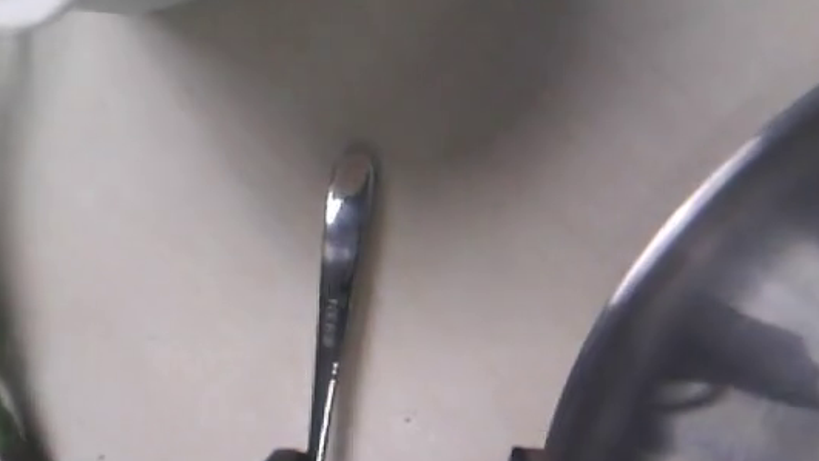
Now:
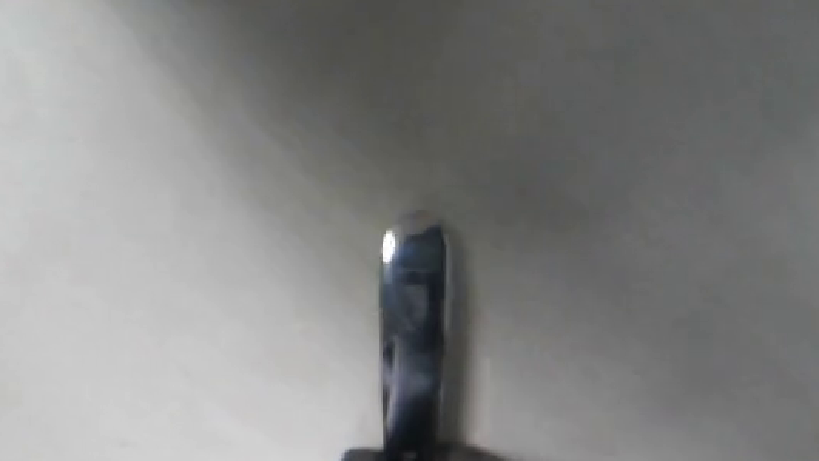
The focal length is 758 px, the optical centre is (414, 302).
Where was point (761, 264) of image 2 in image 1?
[490, 195]
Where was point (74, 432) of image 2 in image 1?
[115, 336]
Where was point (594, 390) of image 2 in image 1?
[411, 282]
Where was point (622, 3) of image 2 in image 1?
[393, 56]
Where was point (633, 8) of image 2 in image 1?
[399, 58]
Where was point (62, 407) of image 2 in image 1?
[108, 320]
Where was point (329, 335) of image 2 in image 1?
[257, 259]
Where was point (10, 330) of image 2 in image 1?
[79, 272]
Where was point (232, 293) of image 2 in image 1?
[202, 238]
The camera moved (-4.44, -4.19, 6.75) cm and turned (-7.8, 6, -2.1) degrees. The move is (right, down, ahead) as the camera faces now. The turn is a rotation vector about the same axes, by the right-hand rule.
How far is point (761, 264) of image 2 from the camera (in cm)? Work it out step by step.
Match in image 1: (490, 195)
Lens distortion: small
Without the rotation = (490, 195) rotated by (7.8, -6, 2.1) degrees = (417, 89)
Shift in x = 417 - 761 = -344 px
Pixels from centre = 417 - 414 = 3 px
Depth = (focal length × move right - pixels from centre × move ahead) / shift = (758 × (-4.44) - 3 × 6.75) / (-344) = (-3365.52 - 20.25) / (-344) = -3385.77 / (-344) = 9.8 cm
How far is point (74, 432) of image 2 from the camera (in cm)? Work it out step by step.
Match in image 1: (115, 336)
Lens distortion: small
Without the rotation = (115, 336) rotated by (7.8, -6, 2.1) degrees = (18, 219)
Shift in y = 219 - 432 = -213 px
Pixels from centre = 219 - 302 = -83 px
Depth = (focal length × move down - pixels from centre × move ahead) / shift = (758 × (-4.19) - (-83) × 6.75) / (-213) = (-3176.02 - (-560.25)) / (-213) = -2615.77 / (-213) = 12.3 cm
